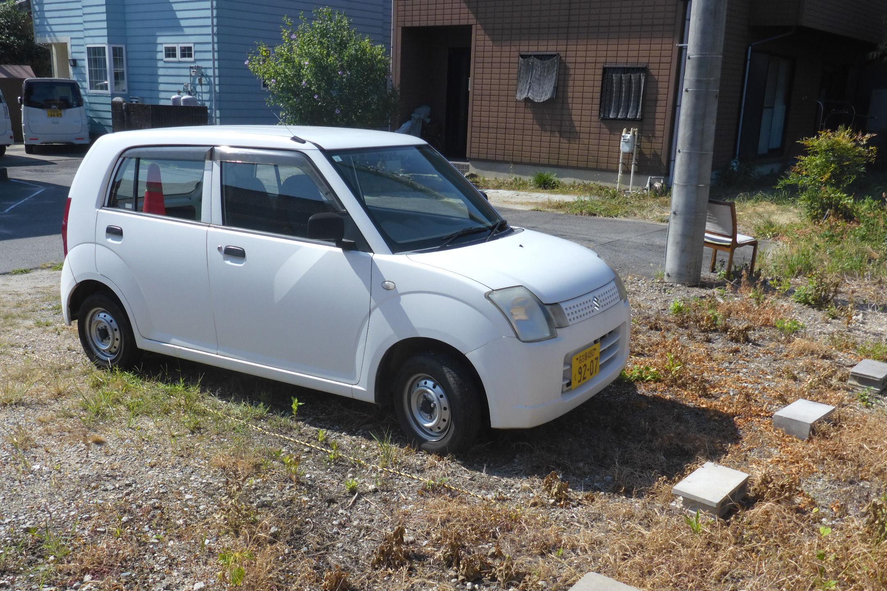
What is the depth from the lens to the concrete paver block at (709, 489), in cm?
403.5
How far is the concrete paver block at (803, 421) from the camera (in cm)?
496.1
